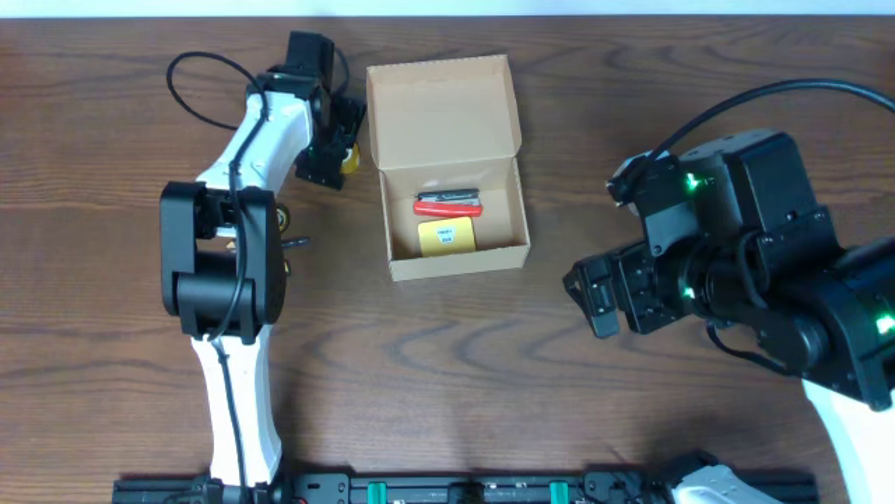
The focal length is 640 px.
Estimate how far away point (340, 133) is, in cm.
86.0
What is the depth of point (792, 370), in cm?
37.5
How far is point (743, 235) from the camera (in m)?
0.39
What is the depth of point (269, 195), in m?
0.55
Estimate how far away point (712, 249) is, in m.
0.45
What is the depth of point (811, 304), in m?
0.33
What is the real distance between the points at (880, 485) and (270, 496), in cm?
55.5
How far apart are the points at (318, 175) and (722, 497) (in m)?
0.64
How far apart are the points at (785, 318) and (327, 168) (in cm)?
66.1
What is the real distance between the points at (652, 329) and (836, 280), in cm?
17.2
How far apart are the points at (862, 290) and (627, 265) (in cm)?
17.4
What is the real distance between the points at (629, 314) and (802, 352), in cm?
16.3
